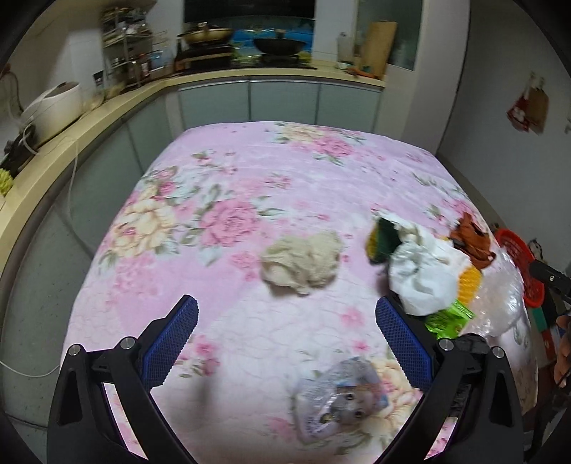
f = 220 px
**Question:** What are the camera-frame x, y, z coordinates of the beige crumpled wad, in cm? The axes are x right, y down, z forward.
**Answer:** (1.6, 2.2, 18.9)

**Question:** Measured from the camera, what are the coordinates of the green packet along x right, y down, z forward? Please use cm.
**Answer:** (16.7, 8.3, 16.4)

